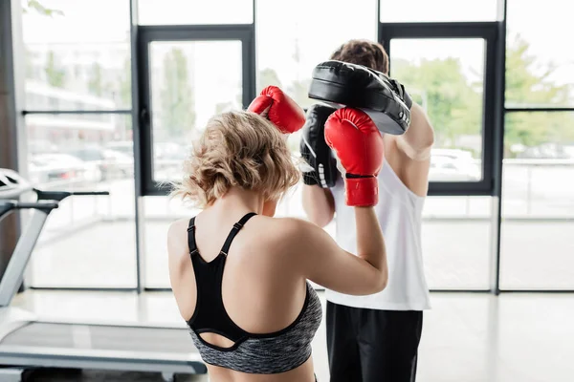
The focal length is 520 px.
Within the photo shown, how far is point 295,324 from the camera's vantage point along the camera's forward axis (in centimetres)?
103

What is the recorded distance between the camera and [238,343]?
3.35 feet

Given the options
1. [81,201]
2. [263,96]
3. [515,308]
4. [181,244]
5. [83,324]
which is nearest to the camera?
[181,244]

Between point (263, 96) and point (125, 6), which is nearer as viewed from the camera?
point (263, 96)

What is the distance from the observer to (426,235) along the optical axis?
4.80 meters

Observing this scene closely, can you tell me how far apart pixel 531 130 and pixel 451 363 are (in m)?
2.34

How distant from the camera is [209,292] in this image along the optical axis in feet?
3.37

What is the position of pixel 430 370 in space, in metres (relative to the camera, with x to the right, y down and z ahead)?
(0.80, 1.00, 2.90)

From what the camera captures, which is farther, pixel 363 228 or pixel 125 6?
pixel 125 6

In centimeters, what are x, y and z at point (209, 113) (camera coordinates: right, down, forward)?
(-67, -68, 453)

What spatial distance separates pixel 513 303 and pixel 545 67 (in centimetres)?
196

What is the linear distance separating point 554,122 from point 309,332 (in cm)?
406

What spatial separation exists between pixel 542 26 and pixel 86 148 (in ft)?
13.1

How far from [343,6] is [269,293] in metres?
3.73

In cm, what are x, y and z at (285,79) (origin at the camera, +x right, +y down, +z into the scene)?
(-1, -94, 439)

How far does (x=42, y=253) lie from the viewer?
15.5 feet

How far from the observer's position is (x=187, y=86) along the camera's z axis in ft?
14.7

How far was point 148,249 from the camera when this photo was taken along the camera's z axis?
520 cm

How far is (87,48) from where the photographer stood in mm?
4473

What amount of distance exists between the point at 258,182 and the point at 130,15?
370 centimetres

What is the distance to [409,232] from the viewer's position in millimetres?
1551

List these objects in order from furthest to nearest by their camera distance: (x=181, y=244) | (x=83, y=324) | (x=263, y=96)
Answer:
(x=83, y=324) → (x=263, y=96) → (x=181, y=244)

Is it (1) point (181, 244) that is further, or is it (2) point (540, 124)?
(2) point (540, 124)
